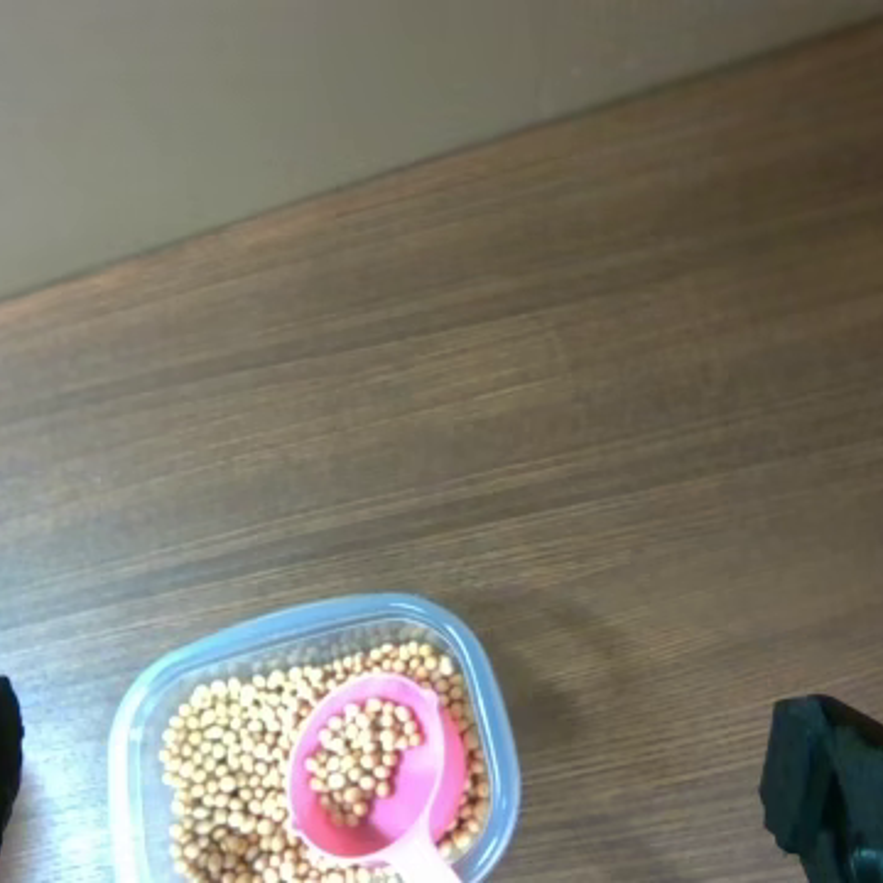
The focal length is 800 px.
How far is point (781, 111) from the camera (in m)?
0.482
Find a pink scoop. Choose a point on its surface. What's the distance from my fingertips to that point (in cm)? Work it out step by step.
Where the fingertips would meet: at (404, 732), depth: about 9.5 cm
Pink scoop: at (347, 847), depth: about 31.9 cm
Forward = object depth - fingertip depth = 31.9 - 9.5 = 22.4 cm
Right of the fingertips: about -2.4 cm
Down from the fingertips: about 12.9 cm
Distance = sqrt(forward^2 + right^2 + down^2) = sqrt(22.4^2 + (-2.4)^2 + 12.9^2) = 26.0 cm
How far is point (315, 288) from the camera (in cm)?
49.4
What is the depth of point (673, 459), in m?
0.405
